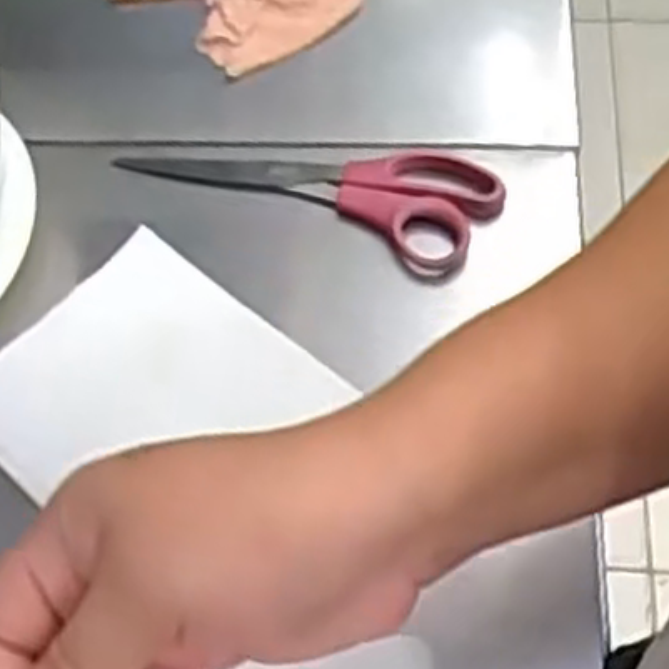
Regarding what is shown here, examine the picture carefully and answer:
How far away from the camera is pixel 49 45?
25.15 inches

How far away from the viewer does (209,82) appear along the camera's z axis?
633 mm

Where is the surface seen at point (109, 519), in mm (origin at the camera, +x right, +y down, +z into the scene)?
(-55, 44, 294)

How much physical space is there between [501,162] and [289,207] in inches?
4.37

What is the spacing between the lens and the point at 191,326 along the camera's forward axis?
1.841ft

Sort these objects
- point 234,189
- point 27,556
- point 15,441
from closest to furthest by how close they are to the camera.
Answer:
1. point 27,556
2. point 15,441
3. point 234,189

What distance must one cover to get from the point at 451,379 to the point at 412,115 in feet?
1.036

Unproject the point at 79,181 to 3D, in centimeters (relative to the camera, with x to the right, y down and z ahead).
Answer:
(-13.3, -8.0, 60.6)

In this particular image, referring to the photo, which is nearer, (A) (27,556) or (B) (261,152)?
(A) (27,556)

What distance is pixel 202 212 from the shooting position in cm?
59.4

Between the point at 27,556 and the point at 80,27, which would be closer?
the point at 27,556

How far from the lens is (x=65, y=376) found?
1.813 feet

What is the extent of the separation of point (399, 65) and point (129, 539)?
388 mm

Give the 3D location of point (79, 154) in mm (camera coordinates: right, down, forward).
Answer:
(-135, -96, 616)

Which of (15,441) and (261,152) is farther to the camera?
(261,152)

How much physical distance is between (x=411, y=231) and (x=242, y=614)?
1.047 feet

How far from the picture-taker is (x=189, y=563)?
0.925 feet

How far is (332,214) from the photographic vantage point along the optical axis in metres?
0.592

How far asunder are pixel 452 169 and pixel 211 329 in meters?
0.149

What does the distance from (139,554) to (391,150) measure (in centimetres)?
35.9

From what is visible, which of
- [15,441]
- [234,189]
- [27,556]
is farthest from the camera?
[234,189]

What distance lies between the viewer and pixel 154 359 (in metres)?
0.556

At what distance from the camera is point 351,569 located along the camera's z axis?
0.971 feet
